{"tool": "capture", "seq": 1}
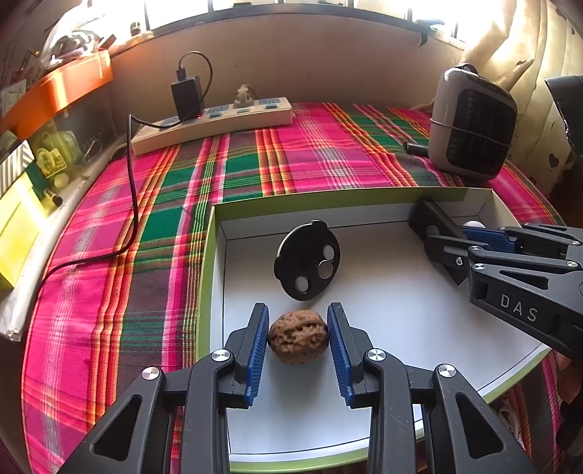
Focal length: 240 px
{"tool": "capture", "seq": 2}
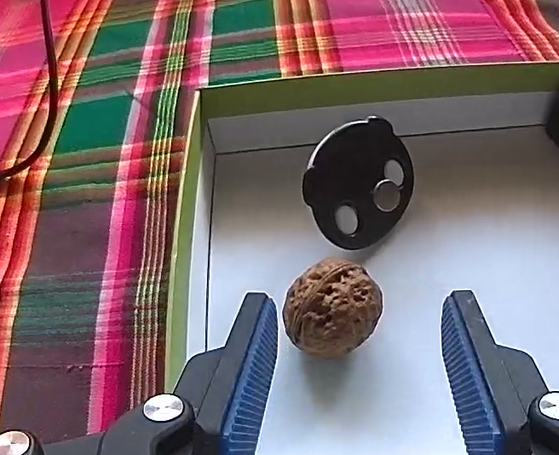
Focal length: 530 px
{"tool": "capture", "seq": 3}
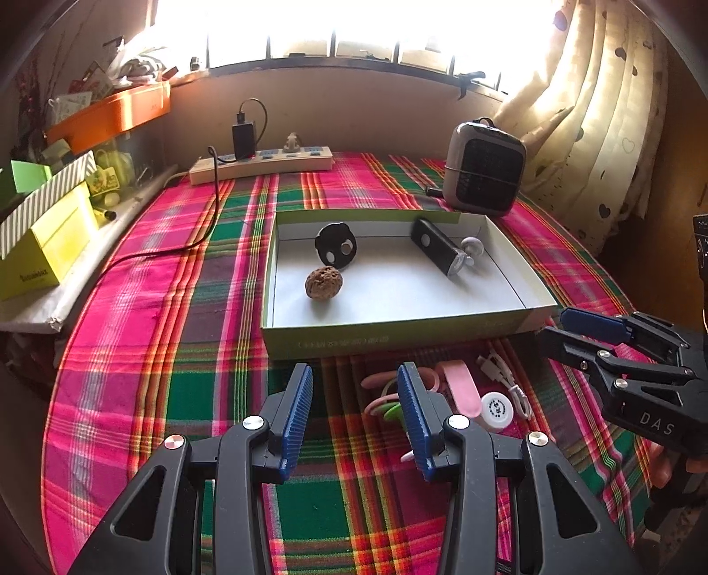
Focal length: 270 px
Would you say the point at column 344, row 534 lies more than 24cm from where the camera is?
Nope.

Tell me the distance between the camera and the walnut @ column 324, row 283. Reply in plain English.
Relative to the camera, the walnut @ column 324, row 283 sits at a depth of 20.5cm.

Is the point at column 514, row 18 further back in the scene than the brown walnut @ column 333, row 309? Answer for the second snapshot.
Yep.

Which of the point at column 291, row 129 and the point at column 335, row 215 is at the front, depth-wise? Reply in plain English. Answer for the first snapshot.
In the comparison between the point at column 291, row 129 and the point at column 335, row 215, the closer to the camera is the point at column 335, row 215.

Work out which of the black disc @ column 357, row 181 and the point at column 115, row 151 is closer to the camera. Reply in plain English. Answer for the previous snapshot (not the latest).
Comparing the black disc @ column 357, row 181 and the point at column 115, row 151, the smaller distance from the camera belongs to the black disc @ column 357, row 181.

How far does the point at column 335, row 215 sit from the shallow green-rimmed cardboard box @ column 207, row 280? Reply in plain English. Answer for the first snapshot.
As the crow flies, the shallow green-rimmed cardboard box @ column 207, row 280 to the point at column 335, row 215 is 9.8cm.

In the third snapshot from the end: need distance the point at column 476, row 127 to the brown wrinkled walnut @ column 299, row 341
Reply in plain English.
The estimated distance from the brown wrinkled walnut @ column 299, row 341 to the point at column 476, row 127 is 28.2cm.

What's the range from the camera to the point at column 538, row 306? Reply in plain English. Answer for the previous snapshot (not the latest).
The point at column 538, row 306 sits 16.2cm from the camera.

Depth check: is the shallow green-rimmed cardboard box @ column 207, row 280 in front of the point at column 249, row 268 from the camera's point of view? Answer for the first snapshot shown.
Yep.

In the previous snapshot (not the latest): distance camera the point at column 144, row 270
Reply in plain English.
The z-distance from the camera to the point at column 144, row 270 is 19.3cm.

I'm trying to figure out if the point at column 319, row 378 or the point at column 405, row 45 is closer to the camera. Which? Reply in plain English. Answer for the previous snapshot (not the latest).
Measured from the camera, the closer of the point at column 319, row 378 and the point at column 405, row 45 is the point at column 319, row 378.

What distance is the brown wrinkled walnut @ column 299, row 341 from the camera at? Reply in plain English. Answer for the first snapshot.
The distance between the lens and the brown wrinkled walnut @ column 299, row 341 is 10.1cm.

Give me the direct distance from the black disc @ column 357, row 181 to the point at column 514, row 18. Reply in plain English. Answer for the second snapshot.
The Euclidean distance from the black disc @ column 357, row 181 to the point at column 514, row 18 measures 18.2cm.

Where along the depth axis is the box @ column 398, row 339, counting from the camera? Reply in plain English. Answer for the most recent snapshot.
The picture puts the box @ column 398, row 339 at a depth of 18.2cm.

